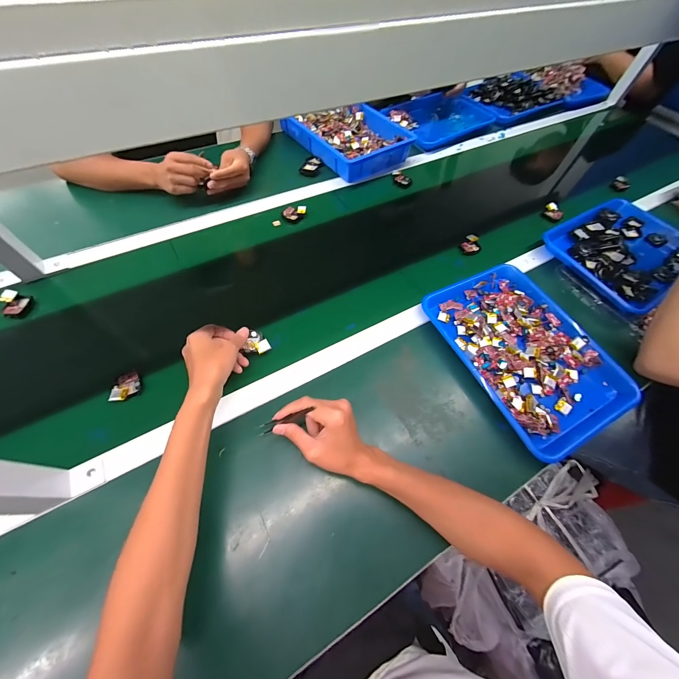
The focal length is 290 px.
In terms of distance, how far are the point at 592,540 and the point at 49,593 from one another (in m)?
0.947

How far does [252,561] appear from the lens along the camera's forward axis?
1.198ft

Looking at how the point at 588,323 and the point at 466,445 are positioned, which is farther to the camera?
the point at 588,323

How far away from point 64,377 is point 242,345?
60.9 centimetres

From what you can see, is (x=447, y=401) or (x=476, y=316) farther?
(x=476, y=316)

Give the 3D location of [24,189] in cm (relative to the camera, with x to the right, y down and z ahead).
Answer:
(-69.0, -32.8, 63.2)

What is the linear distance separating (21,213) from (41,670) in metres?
0.777

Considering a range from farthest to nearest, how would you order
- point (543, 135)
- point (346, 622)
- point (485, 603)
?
point (543, 135) → point (485, 603) → point (346, 622)

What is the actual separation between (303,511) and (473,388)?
0.322 m

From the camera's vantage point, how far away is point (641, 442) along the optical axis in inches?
25.07

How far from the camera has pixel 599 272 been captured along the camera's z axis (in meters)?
0.598

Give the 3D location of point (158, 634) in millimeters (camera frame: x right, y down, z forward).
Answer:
(-155, 252, 247)

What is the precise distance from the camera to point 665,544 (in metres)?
1.168

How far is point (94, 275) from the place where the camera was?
0.635 meters

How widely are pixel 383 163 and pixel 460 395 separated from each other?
0.647 m

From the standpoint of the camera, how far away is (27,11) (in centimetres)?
12.3

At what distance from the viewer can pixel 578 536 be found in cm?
62.6

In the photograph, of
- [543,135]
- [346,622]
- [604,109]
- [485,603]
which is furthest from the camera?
[543,135]

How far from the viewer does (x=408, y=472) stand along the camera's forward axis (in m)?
0.381

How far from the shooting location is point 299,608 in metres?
0.347

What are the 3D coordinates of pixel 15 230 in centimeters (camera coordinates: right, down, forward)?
(-68.0, -22.9, 60.5)

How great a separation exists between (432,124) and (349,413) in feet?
3.604

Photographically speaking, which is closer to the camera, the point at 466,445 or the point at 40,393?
the point at 466,445
